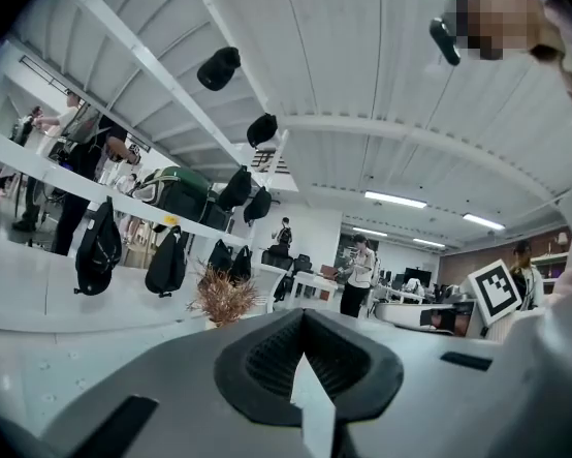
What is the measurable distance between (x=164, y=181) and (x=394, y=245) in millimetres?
5830

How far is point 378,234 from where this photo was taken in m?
4.548

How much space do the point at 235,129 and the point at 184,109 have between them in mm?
815

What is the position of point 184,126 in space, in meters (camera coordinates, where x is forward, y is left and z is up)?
(0.613, 0.495, 0.492)

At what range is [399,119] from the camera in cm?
145.8

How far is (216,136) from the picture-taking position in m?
0.637

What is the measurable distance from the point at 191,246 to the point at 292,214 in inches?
157.83

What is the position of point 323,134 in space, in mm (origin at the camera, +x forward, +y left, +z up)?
(2251, -582, 1518)

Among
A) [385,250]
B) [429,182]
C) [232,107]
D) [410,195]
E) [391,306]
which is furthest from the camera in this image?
[385,250]

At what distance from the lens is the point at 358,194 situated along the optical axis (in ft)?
11.833

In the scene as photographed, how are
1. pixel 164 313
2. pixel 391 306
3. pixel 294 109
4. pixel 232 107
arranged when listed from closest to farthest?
pixel 391 306, pixel 164 313, pixel 232 107, pixel 294 109

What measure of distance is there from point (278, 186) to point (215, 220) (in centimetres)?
358.9

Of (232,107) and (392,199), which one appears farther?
(392,199)

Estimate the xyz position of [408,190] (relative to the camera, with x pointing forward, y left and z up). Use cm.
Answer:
(278.2, -264.6, 86.4)

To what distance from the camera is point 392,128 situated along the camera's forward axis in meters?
1.523

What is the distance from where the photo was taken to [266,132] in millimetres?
871

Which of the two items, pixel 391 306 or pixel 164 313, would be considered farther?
pixel 164 313

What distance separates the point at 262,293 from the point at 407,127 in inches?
99.75

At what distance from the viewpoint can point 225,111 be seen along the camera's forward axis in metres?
0.985

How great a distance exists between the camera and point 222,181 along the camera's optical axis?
124.0cm

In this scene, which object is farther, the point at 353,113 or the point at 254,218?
the point at 353,113

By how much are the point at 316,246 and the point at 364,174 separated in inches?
99.77

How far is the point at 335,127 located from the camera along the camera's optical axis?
180.1 centimetres
